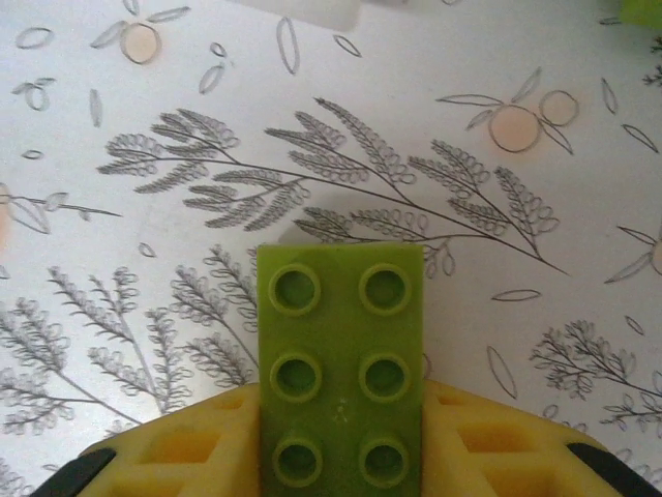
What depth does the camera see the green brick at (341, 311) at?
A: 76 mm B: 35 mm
A

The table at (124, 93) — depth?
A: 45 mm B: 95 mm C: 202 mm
B

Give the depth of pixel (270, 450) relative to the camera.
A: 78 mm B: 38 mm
A

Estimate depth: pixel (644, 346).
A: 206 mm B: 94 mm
B

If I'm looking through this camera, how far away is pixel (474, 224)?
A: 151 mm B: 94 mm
B

